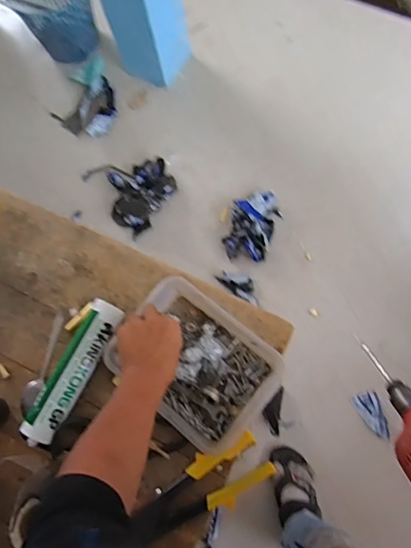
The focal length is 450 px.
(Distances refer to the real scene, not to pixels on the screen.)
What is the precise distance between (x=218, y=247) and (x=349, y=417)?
0.653 metres

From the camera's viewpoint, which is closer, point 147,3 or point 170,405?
point 170,405

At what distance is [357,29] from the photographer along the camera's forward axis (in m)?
1.572

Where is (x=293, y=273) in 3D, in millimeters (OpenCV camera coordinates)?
(277, -2, 1428)

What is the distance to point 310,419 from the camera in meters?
1.309

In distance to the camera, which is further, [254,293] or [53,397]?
[254,293]

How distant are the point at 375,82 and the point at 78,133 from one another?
1080mm

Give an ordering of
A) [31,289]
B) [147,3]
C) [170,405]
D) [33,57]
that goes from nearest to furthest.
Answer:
[170,405] < [31,289] < [147,3] < [33,57]

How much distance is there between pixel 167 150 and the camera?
158.8 centimetres

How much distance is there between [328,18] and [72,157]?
1.005 meters

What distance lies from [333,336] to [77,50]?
4.461 ft

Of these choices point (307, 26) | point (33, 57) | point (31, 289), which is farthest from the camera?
point (33, 57)

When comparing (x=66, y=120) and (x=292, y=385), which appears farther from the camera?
(x=66, y=120)

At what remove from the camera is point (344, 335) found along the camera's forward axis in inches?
53.41

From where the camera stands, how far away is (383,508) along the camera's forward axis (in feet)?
3.935

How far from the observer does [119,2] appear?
137.4 centimetres

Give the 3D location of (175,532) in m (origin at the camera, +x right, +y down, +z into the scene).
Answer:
(-0.041, 0.360, 0.620)

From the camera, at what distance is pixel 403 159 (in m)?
1.568

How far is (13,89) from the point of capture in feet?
5.714

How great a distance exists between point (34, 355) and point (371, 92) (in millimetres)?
1472

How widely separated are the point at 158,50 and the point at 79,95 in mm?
372

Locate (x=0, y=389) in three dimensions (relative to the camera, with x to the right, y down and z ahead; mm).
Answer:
(-325, 183, 712)

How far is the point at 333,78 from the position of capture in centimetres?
162.0
